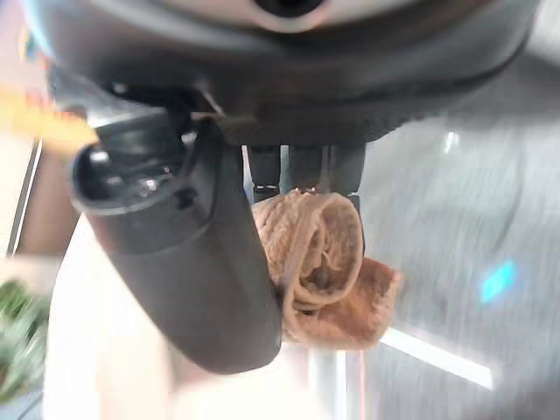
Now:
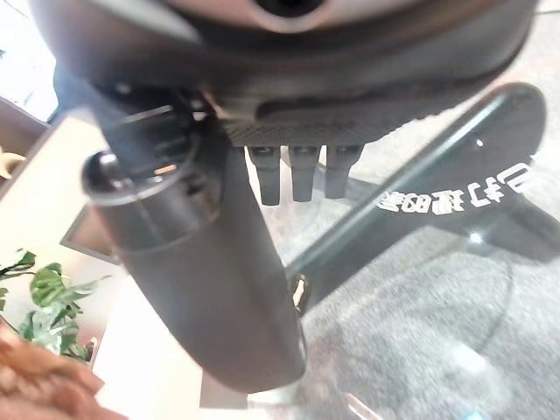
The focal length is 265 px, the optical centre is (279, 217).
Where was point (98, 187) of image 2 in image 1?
on the gripper
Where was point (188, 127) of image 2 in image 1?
on the gripper
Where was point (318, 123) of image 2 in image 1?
on the gripper
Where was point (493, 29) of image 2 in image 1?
on the gripper
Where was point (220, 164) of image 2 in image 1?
on the gripper
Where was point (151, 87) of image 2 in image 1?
on the gripper
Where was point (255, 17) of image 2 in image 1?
on the gripper
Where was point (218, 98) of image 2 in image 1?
on the gripper
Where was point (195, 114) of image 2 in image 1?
on the gripper
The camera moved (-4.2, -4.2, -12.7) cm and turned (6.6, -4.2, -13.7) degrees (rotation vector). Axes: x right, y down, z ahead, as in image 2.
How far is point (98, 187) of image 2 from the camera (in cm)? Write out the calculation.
Same point in image 1: it moves with the camera, so can't triangulate
Depth ≈ 6.1 cm
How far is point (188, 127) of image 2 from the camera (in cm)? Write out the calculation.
Same point in image 1: it moves with the camera, so can't triangulate
Depth ≈ 6.1 cm
